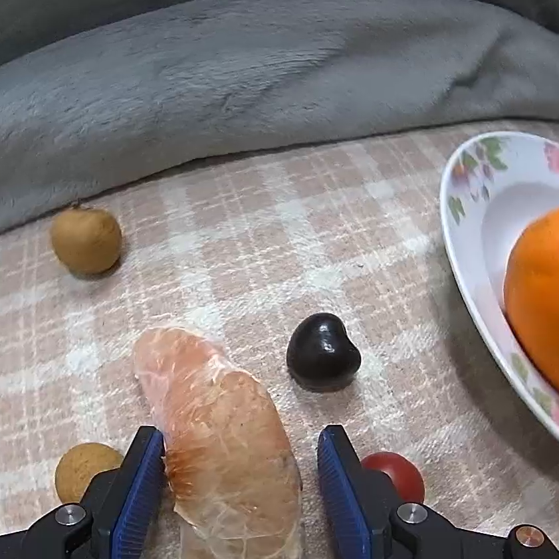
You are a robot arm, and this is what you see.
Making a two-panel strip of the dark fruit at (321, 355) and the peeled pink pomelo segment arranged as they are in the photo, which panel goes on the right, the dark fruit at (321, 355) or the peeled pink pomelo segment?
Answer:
the dark fruit
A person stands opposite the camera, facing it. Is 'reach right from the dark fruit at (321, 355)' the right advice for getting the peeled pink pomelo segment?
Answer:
yes
